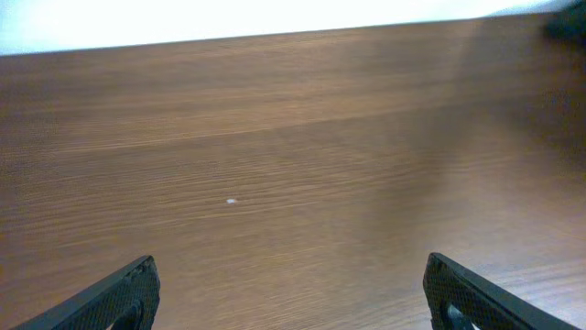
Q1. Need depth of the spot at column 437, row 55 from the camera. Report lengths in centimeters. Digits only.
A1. 45.6

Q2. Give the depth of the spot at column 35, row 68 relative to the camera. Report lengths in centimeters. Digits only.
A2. 37.6

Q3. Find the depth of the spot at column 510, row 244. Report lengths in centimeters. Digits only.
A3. 38.2

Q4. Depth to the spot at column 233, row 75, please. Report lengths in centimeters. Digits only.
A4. 40.6

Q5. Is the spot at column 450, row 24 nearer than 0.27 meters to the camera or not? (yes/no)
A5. no

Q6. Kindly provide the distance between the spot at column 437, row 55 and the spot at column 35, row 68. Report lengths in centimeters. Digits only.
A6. 56.0

